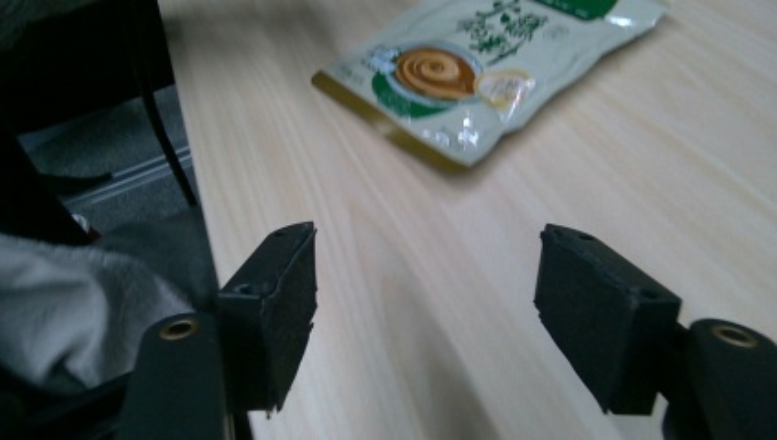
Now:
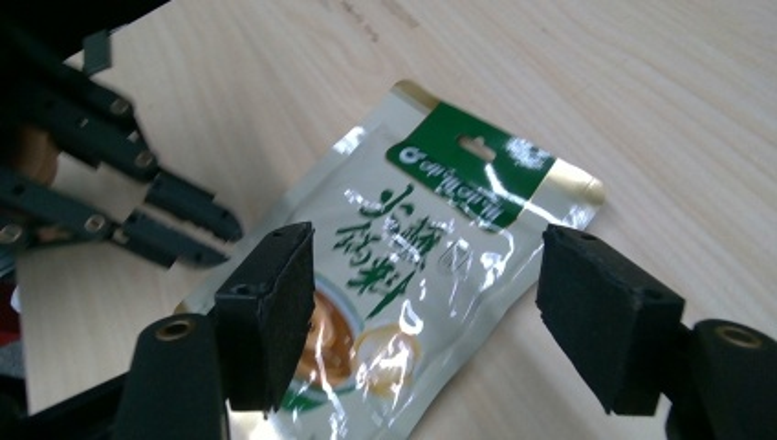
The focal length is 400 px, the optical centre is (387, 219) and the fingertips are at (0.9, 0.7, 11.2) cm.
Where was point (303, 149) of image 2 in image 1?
out of view
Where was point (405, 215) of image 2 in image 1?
[514, 13]
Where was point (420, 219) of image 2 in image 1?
[526, 15]
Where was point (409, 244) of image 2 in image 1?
[518, 28]
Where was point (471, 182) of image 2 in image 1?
out of view
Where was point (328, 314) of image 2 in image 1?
[455, 61]
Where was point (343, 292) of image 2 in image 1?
[467, 51]
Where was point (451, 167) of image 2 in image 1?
out of view
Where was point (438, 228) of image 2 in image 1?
[542, 19]
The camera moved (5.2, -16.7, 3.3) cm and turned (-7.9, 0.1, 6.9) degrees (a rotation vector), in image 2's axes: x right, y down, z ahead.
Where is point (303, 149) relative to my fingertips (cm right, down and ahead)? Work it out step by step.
In image 1: out of view, so can't triangulate
Depth ≈ 23.4 cm
Right of the camera = (x − centre x) × depth ÷ focal length = (303 − 387) × 23.4 ÷ 400 = -4.9 cm
Down from the camera = (y − centre y) × depth ÷ focal length = (149 − 219) × 23.4 ÷ 400 = -4.1 cm
Offset = (right, down, depth) − fingertips = (-4.9, -4.1, 23.4) − (0.9, 0.7, 11.2) = (-5.8, -4.8, 12.2) cm
Between the fingers? no
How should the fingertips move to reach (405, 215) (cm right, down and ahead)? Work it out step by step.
In image 1: (514, 13)
Lens distortion: small
Without the rotation = (514, 13) rotated by (7.9, -0.1, -6.9) degrees = (493, -78)
Disparity in y = -78 − 215 = -293 px
Pixels from centre = -78 − 219 = -297 px
Depth = (focal length × move down − pixels from centre × move ahead) ÷ disparity = (400 × (-16.7) − (-297) × 3.3) ÷ (-293) = (-6680 − (-980.1)) ÷ (-293) = -5699.9 ÷ (-293) = 19.5 cm
Right of the camera = (x − centre x) × depth ÷ focal length = (405 − 387) × 19.5 ÷ 400 = 0.9 cm
Down from the camera = (y − centre y) × depth ÷ focal length = (215 − 219) × 19.5 ÷ 400 = -0.2 cm
Offset = (right, down, depth) − fingertips = (0.9, -0.2, 19.5) − (0.9, 0.7, 11.2) = (0.0, -0.9, 8.3) cm
Between the fingers? no
